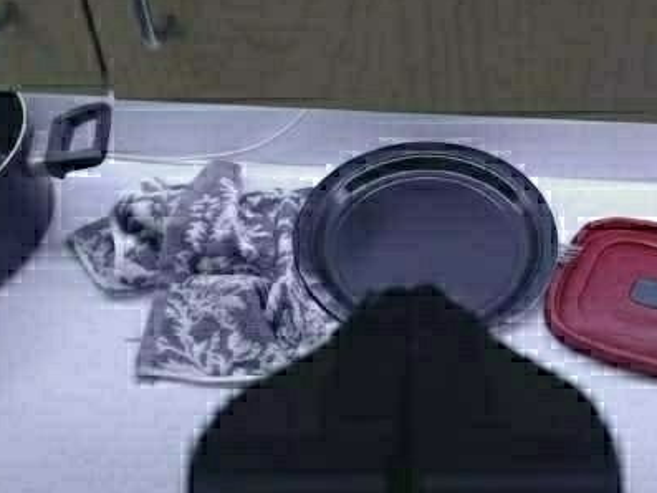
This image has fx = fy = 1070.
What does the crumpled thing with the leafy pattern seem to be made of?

Fabric

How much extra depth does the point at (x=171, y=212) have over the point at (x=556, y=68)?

39.9 centimetres

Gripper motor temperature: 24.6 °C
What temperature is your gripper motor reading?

24.6 °C

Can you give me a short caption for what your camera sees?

A dark round pan, a patterned cloth and a red lid-like item sit on a pale surface beside part of a pot.

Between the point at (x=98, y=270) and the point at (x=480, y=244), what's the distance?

31.1 centimetres

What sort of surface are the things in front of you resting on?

A pale, flat tabletop or counter

